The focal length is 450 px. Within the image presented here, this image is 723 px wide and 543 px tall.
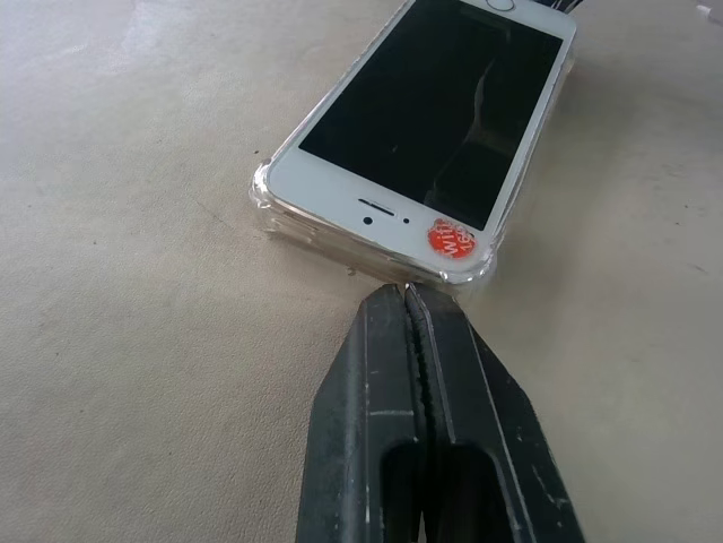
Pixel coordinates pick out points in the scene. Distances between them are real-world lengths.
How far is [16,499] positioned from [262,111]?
112 mm

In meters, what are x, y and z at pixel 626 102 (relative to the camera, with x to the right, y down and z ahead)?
(0.095, -0.061, 0.158)

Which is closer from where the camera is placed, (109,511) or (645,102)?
(109,511)

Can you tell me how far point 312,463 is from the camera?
6.2cm

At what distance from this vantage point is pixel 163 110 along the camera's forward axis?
5.24 inches

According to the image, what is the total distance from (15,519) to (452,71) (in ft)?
0.48

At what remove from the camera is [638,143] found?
0.15 meters

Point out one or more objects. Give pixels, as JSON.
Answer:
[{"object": "clear plastic phone case", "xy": [275, 214]}]

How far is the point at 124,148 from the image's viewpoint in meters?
0.12

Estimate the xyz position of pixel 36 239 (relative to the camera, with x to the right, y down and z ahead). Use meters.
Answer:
(-0.077, -0.008, 0.104)

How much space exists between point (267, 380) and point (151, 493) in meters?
0.03

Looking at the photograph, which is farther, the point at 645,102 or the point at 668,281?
the point at 645,102

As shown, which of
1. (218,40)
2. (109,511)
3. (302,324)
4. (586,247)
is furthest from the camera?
(218,40)

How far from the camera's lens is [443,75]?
13.3 centimetres

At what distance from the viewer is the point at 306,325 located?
9.9 centimetres

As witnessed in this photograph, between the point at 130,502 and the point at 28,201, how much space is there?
0.08 meters

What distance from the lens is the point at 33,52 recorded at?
0.466 ft

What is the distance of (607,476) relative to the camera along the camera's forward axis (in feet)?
0.29
